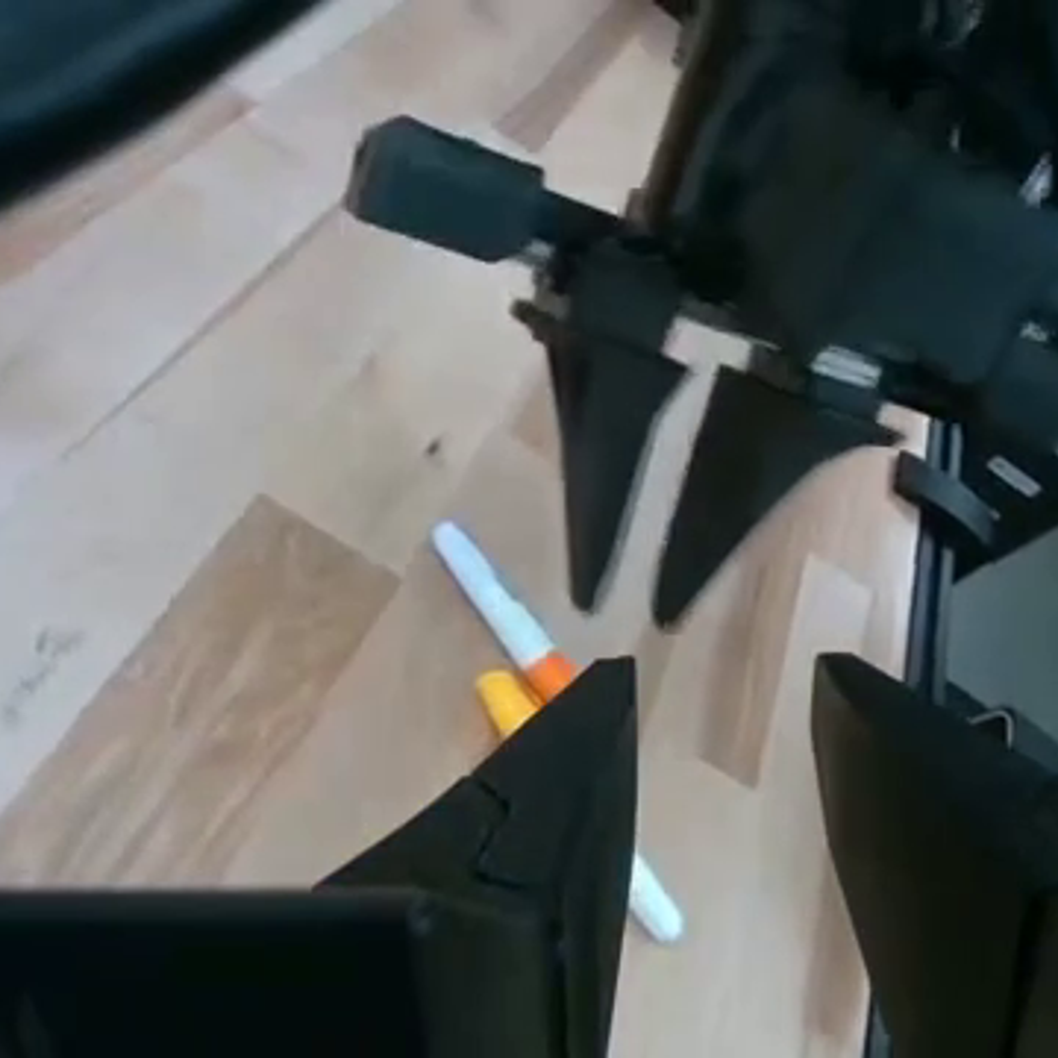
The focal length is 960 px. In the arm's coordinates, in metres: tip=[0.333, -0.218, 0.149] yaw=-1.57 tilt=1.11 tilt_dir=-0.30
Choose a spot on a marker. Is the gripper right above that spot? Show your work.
Marker: pixel (533, 650)
Going straight down, the gripper lands at: (343, 994)
Offset right in the image: about 0.033 m
Offset up in the image: about 0.095 m
Image right, in the arm's axes = (cos(yaw), sin(yaw)) = (cos(-1.57), sin(-1.57)) = (0.001, -1.000)
Image up, in the arm's axes = (-sin(yaw), cos(yaw)) = (1.000, 0.001)
Move = offset right * image right + offset up * image up = 0.033 * (0.001, -1.000) + 0.095 * (1.000, 0.001) = (0.095, -0.033) m
Target = tip + move = (0.333, -0.218) + (0.095, -0.033) = (0.428, -0.251) m
Distance to move = sqrt(0.095^2 + (-0.033)^2) = 0.101 m
Lined up (within 0.02 m)? 0.101 >= 0.02, so no
